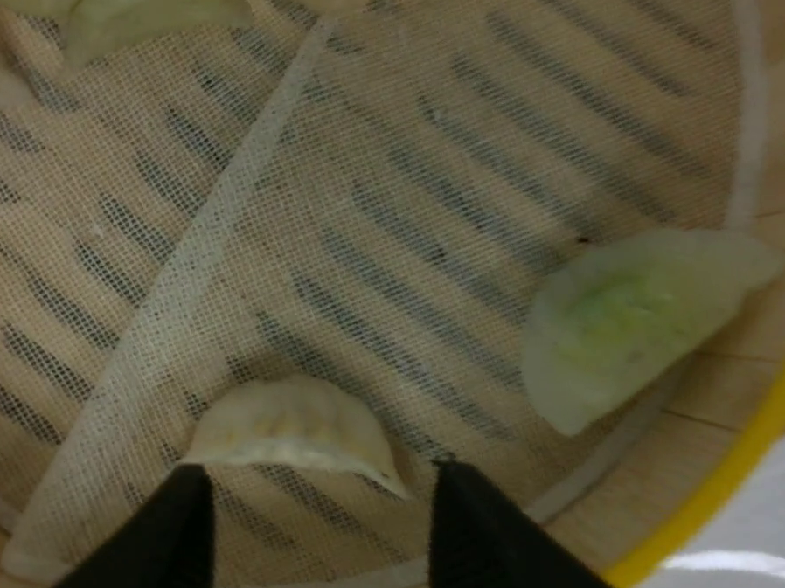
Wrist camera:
Q1. Report the longest visible dimension of the green-filled dumpling located at [626, 323].
A1. 5.6 cm

Q2. How far off is the green-filled dumpling located at [626, 323] from the pale pleated dumpling located at [298, 425]?
A2. 7.7 cm

Q3. width check, the green-filled dumpling located at [626, 323] vs 2 cm: is it wider
Answer yes or no.
A3. yes

